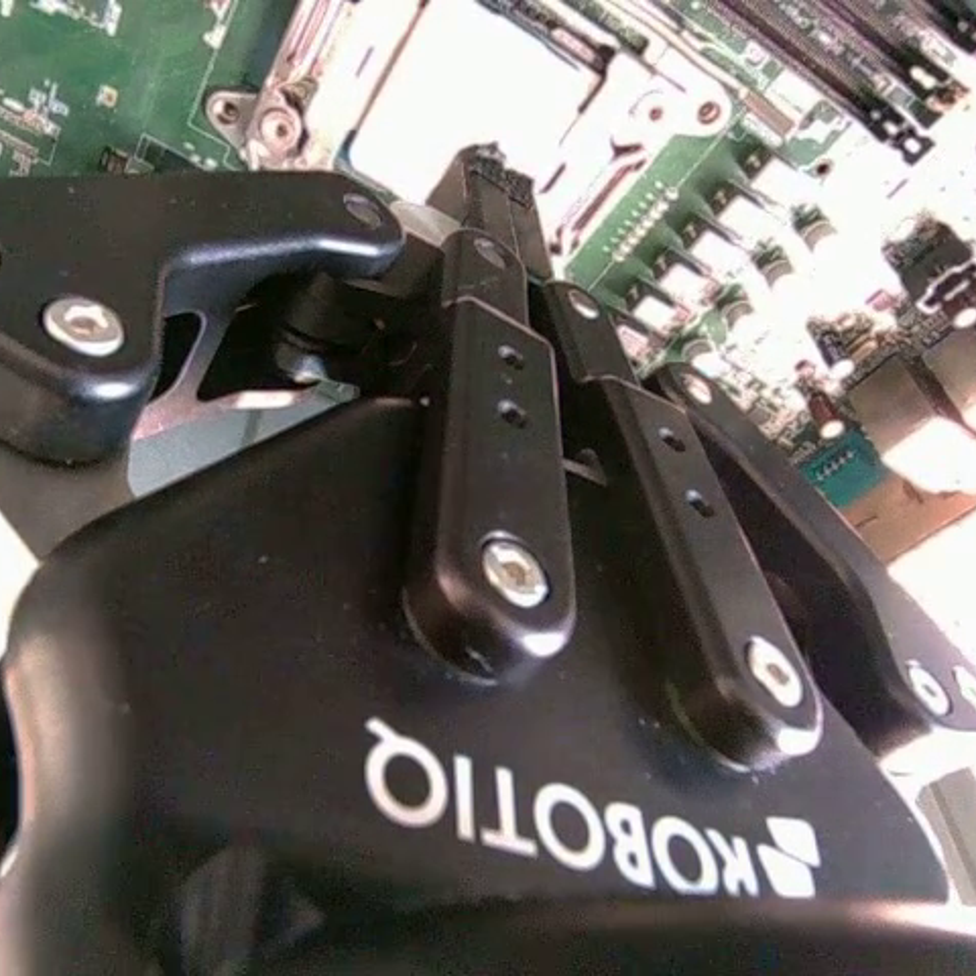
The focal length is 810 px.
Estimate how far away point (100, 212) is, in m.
0.084
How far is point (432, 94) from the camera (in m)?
0.173
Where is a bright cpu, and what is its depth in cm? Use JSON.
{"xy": [434, 104], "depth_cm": 17.4}
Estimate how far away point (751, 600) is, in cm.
7.7
